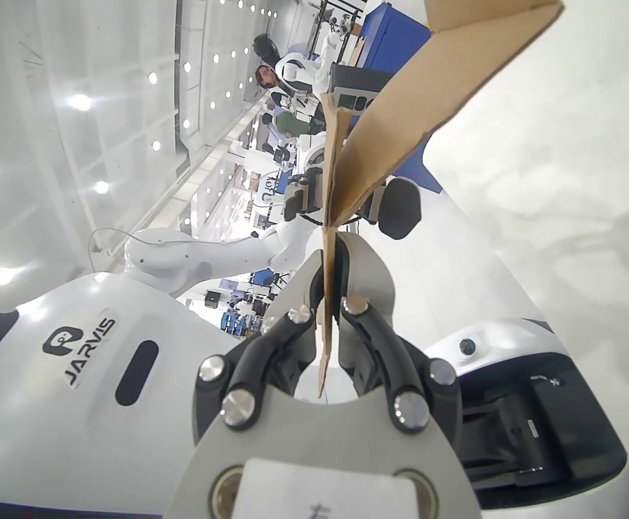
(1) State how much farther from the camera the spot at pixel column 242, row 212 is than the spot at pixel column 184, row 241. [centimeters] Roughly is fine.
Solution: 562
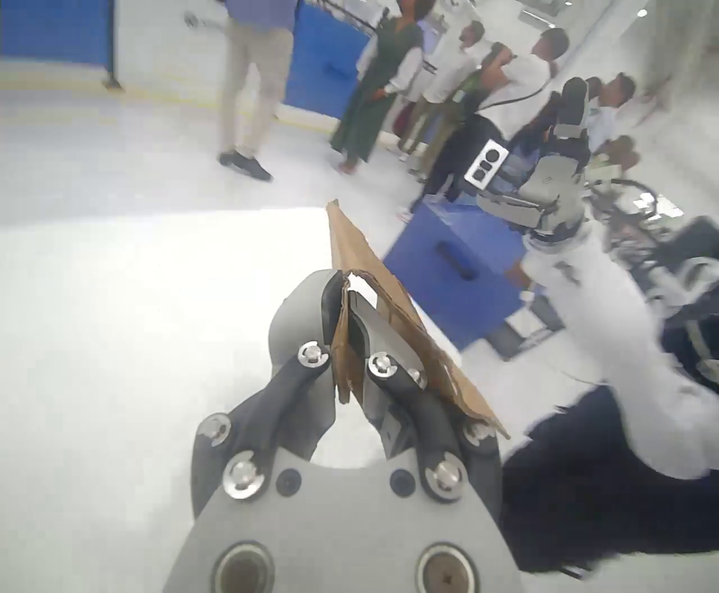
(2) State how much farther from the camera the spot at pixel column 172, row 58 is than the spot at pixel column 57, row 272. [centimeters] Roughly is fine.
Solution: 171
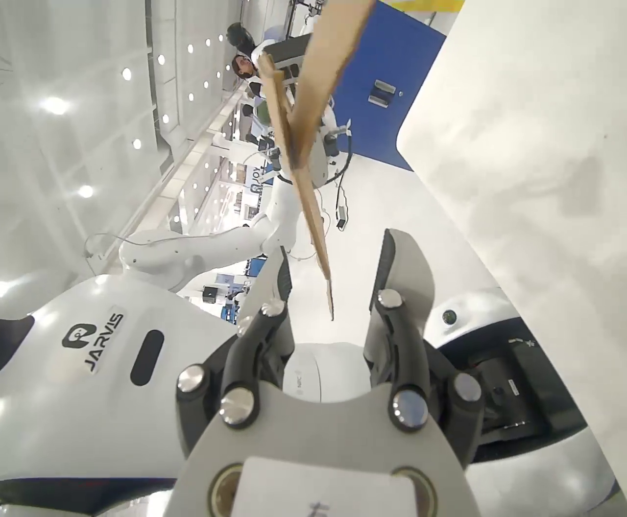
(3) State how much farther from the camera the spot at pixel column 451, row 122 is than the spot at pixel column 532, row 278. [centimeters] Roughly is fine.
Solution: 17
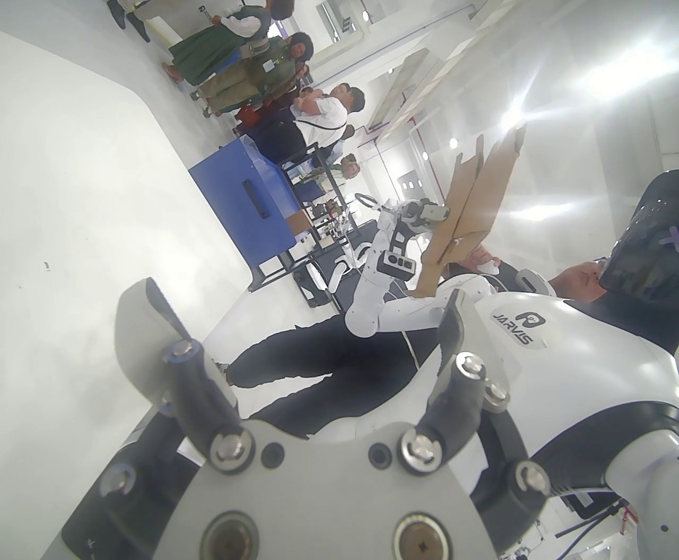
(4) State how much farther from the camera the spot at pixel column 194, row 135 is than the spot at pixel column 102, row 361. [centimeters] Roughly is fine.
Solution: 227
